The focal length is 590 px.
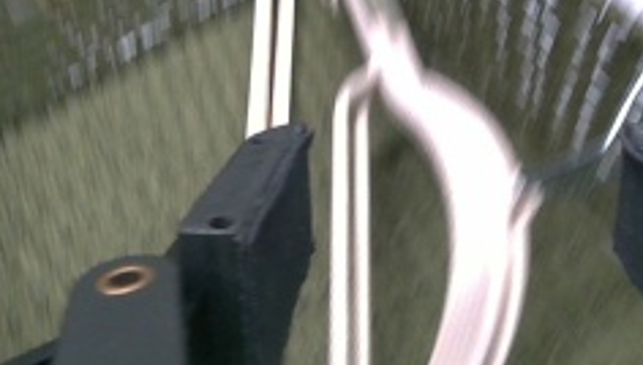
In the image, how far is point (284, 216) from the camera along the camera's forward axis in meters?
0.088

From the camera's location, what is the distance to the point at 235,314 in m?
0.076

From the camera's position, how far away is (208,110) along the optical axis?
1.057 feet

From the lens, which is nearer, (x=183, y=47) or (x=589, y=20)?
(x=589, y=20)

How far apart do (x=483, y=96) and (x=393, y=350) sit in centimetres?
12.4

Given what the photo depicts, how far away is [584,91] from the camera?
0.649 ft

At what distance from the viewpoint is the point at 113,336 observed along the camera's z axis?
6.4 cm

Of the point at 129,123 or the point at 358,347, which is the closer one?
the point at 358,347

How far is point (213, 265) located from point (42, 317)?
0.799ft

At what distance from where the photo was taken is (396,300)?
252mm

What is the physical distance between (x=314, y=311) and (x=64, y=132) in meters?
0.174

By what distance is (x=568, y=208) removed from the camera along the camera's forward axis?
251mm

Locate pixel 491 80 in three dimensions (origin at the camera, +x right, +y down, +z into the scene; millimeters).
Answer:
(78, -47, 260)

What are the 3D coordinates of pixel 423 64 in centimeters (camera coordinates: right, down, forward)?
(5.7, -6.5, 31.8)

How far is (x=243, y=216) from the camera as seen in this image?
0.253 feet

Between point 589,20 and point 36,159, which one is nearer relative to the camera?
point 589,20

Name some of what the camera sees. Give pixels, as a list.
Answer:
- hangers (352,257)

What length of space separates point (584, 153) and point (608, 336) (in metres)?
0.073
